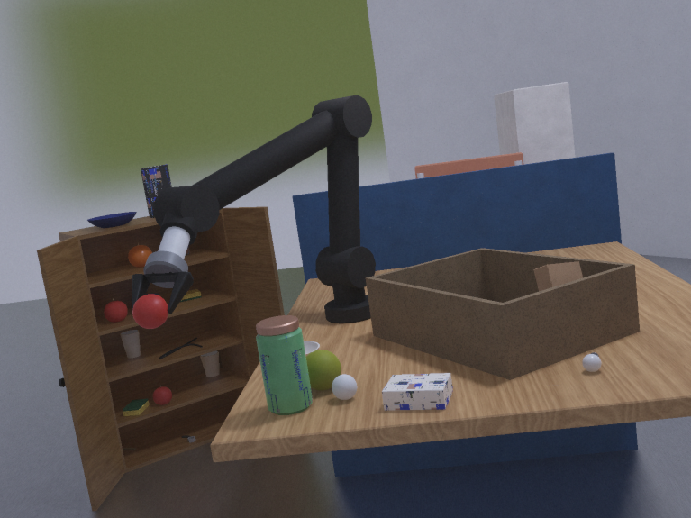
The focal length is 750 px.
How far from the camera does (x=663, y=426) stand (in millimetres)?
2315

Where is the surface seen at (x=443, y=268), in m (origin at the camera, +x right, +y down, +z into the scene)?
(0.206, 0.021, 1.565)

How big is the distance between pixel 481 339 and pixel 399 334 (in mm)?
246

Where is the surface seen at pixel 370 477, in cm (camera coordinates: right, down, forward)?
(7.6, 65.8, 225.6)

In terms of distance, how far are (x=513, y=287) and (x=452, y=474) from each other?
87.2 cm

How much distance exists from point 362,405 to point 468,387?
165 millimetres

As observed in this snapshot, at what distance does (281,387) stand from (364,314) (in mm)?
519

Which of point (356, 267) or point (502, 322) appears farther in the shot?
point (356, 267)

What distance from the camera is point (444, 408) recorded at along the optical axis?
1080mm

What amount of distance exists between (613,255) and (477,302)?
0.877m

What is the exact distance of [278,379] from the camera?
1.130 meters

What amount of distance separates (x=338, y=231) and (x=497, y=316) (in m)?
0.554

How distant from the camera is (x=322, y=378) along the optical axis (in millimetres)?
1199

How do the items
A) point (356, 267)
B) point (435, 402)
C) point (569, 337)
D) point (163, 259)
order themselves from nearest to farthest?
point (435, 402) → point (569, 337) → point (163, 259) → point (356, 267)

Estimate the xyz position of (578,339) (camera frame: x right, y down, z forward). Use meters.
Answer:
(0.383, 0.132, 1.228)

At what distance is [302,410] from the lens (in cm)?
114.7

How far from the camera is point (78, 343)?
7.556 ft

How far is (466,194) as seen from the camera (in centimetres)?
209.5

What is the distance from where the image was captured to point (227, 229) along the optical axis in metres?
2.652

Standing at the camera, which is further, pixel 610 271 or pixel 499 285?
pixel 499 285

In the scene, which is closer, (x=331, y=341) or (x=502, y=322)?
(x=502, y=322)

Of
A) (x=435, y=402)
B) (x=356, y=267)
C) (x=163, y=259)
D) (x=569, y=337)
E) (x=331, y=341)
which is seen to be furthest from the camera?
(x=356, y=267)

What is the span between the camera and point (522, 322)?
1.163 metres
